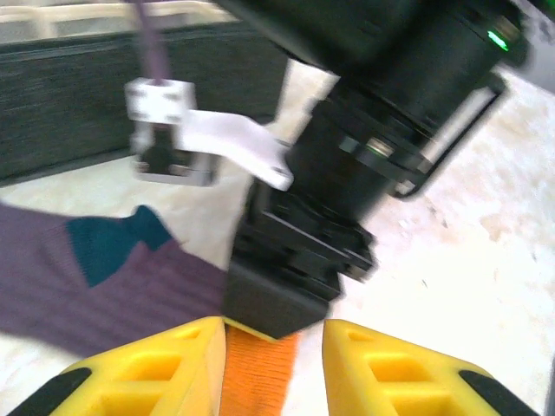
point (486,108) vs point (159,239) closest ... Point (486,108).
camera proximity the purple leg at (52,286) vs point (442,263) ... The purple leg at (52,286).
point (42,91) rearward offset from point (362,38) ... 10.8 cm.
point (362,38) ↔ point (42,91) distance ... 21.1 cm.
front-most of point (247,353), point (203,267) ... Point (247,353).
Euclidean distance the purple leg at (52,286) to point (442,263) ... 29.5 cm.
straight-line distance point (486,108) to point (203,267) ... 20.0 cm.
